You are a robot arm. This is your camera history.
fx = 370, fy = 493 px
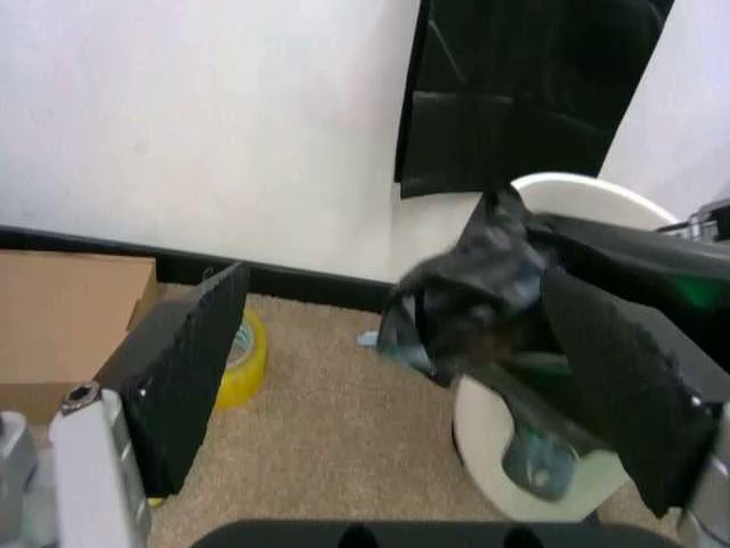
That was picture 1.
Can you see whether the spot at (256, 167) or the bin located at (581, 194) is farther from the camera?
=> The spot at (256, 167).
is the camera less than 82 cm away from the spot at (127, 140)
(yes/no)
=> Yes.
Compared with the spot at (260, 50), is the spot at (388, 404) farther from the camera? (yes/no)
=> Yes.
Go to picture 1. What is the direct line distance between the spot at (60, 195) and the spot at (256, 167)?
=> 31.0 cm.
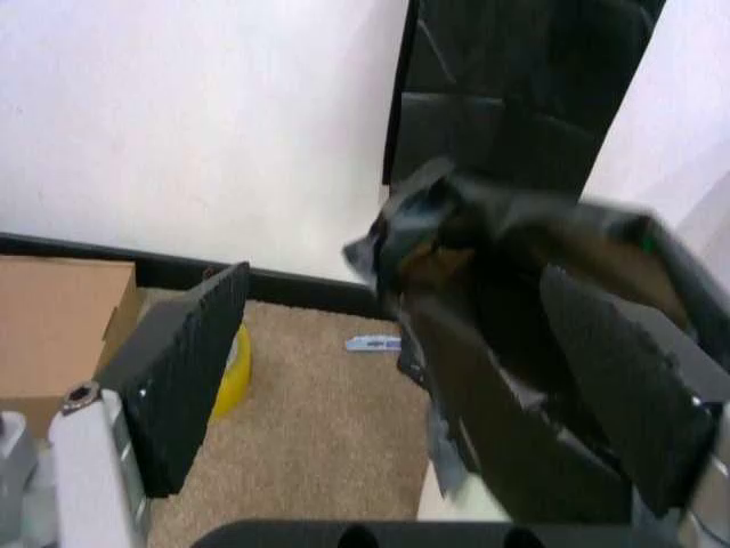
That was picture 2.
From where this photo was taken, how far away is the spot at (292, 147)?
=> 54.2 cm.
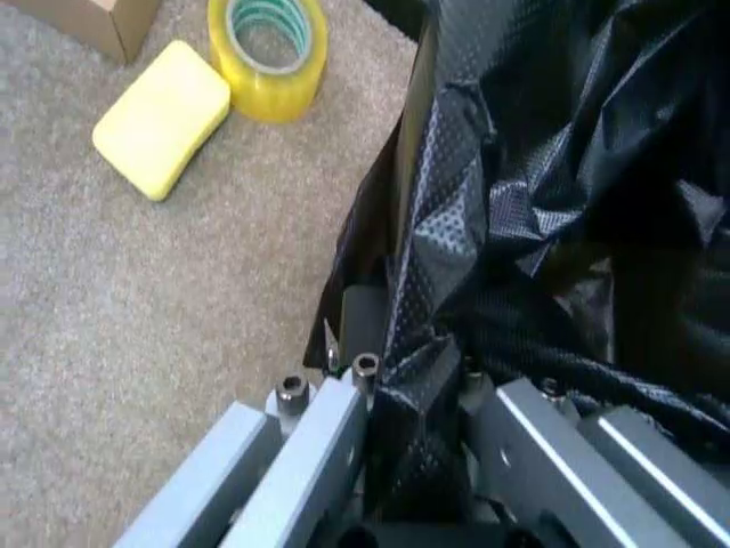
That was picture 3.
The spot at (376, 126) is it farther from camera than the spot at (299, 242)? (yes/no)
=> Yes.
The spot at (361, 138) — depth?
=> 44.0 cm.
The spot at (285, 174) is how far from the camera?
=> 40.1 cm.
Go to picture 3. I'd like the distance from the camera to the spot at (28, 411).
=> 28.2 cm.
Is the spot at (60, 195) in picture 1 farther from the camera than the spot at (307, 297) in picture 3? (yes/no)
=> Yes.
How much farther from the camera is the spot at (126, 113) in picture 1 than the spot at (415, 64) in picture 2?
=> 7.0 cm.
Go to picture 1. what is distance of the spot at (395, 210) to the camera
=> 61.8 cm.
